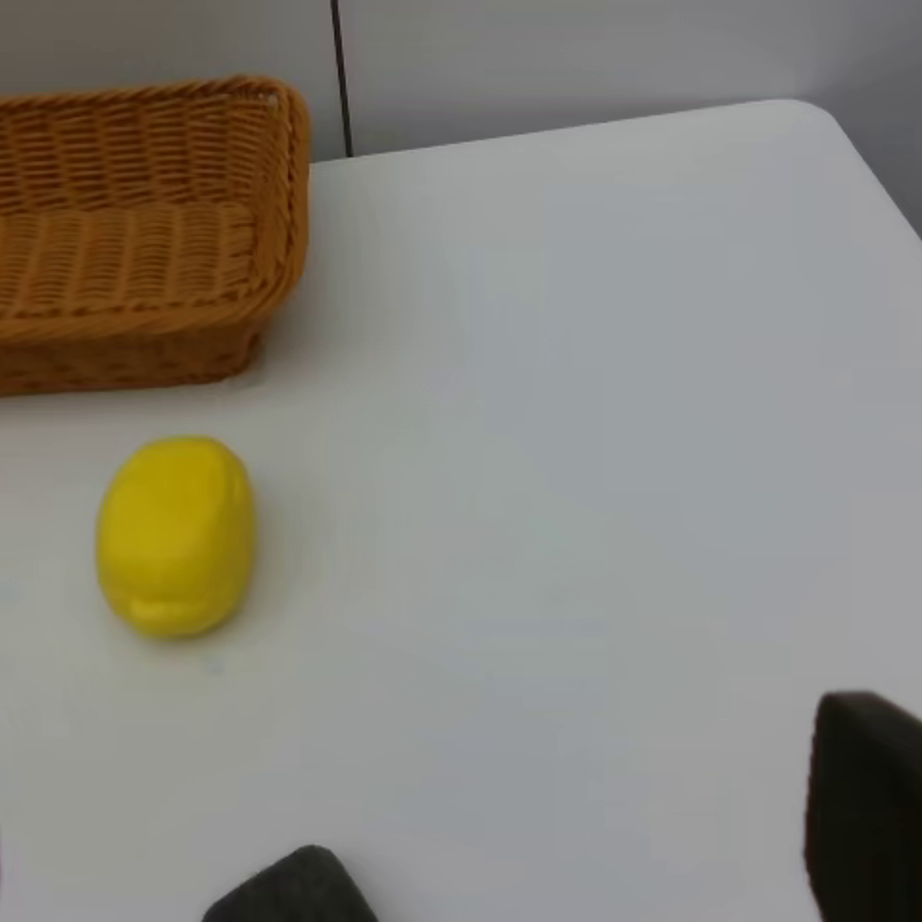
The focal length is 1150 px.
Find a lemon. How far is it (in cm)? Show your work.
Pixel: (175, 527)
Edge pixels: (175, 438), (175, 634)
Apparent span = 634 - 438 = 196 px
Real span ~ 7.7 cm
Depth = focal length * real span / apparent span = 1150 * 7.7 / 196 = 45.2 cm
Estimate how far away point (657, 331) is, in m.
0.555
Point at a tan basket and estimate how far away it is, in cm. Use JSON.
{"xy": [68, 241], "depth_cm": 63.9}
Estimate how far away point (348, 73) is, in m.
0.666
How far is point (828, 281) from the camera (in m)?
0.570
